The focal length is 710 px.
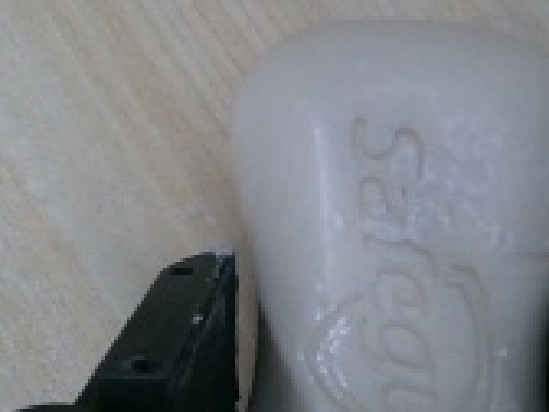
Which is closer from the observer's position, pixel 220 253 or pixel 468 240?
pixel 468 240

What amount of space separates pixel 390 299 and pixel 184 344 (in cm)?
2.2

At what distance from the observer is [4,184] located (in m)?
0.119

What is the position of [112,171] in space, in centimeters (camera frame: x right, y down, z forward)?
(-2.6, -0.5, 11.9)

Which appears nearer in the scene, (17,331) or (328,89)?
(328,89)

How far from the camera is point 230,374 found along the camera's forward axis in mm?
85

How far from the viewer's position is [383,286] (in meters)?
0.076

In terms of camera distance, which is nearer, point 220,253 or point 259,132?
point 259,132

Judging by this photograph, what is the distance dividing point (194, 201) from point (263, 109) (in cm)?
3.6

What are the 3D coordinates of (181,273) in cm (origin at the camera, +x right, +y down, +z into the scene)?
(-1.2, 0.9, 9.2)

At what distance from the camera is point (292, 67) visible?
84mm

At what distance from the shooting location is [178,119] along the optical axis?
4.70 inches

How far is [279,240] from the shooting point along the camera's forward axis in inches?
3.19

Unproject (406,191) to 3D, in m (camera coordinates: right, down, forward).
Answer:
(0.015, -0.002, 0.077)

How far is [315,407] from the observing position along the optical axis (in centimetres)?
7.6

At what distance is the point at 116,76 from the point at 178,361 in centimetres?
6.5

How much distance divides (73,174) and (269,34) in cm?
4.0

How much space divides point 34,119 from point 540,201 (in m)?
0.082

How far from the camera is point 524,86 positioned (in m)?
0.080

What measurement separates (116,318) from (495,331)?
63 mm

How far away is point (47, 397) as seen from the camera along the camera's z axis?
113 mm
